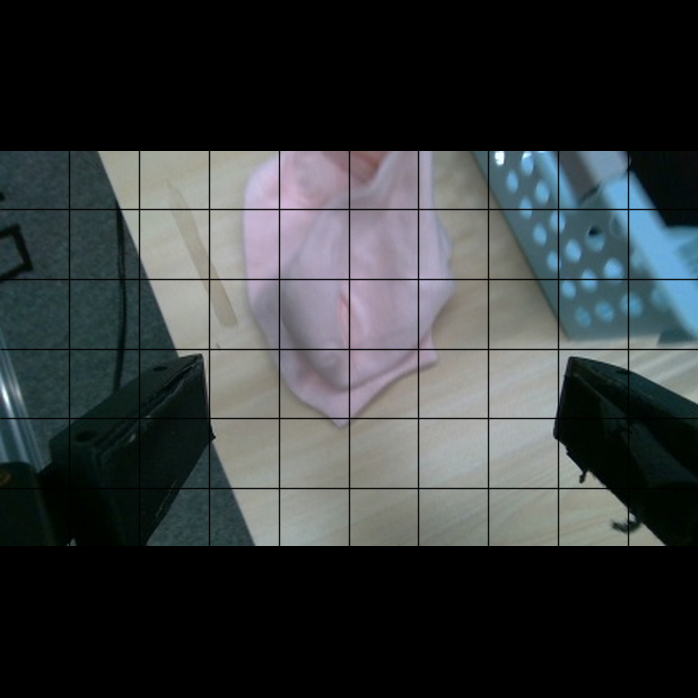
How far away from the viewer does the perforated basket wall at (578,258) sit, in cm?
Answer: 15.7
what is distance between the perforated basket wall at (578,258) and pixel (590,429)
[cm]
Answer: 10.9
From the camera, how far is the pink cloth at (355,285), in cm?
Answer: 19.7
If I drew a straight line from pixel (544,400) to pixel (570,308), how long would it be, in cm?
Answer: 5.1
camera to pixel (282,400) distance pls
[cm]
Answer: 19.2
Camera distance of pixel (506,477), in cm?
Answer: 18.9
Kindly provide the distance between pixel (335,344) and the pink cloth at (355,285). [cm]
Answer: 3.4
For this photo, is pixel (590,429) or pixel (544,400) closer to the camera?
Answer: pixel (590,429)
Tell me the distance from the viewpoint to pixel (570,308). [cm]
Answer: 17.8
